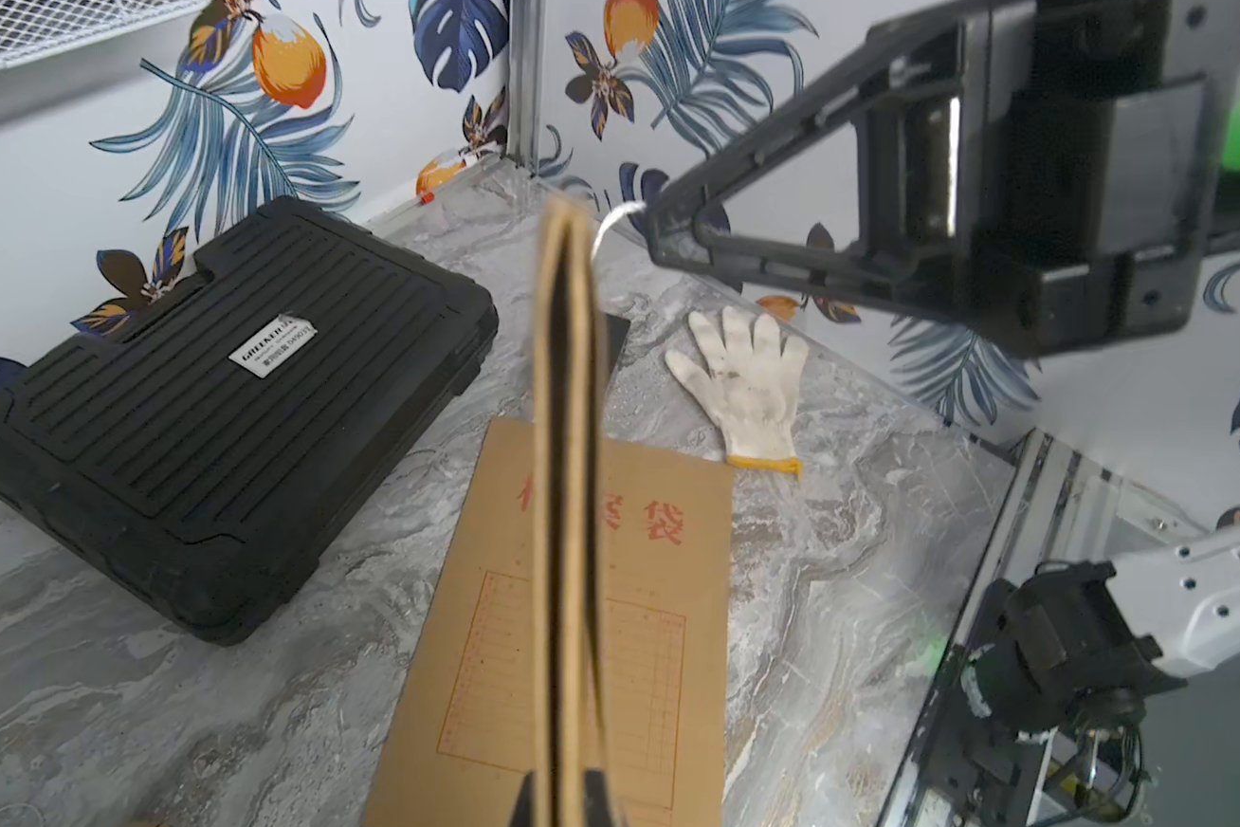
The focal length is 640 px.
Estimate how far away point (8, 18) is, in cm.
32.4
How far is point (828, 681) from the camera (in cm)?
50.6
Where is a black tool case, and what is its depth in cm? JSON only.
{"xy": [191, 442], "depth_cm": 47.9}
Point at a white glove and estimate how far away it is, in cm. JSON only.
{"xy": [748, 395], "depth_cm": 66.2}
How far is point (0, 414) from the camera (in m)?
0.469
